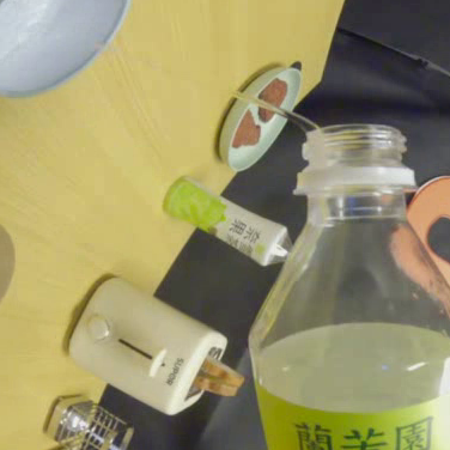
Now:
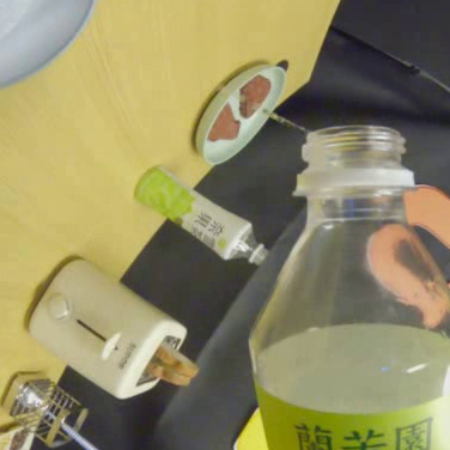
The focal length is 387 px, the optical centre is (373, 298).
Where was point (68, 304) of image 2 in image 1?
[108, 324]
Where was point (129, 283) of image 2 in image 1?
[164, 297]
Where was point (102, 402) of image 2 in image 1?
[148, 419]
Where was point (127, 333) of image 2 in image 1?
[172, 348]
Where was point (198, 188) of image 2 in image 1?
[225, 195]
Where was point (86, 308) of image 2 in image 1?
[127, 326]
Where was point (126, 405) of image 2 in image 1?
[172, 420]
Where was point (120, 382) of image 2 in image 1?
[169, 398]
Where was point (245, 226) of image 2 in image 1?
[281, 231]
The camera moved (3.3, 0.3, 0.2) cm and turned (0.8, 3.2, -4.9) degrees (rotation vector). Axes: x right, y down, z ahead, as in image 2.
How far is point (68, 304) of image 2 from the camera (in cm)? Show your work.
Same point in image 1: (108, 324)
Lens distortion: too large to triangulate
Depth by eye ≈ 35.9 cm
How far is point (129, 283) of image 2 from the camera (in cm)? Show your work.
Same point in image 1: (164, 297)
Lens distortion: too large to triangulate
Depth by eye ≈ 61.9 cm
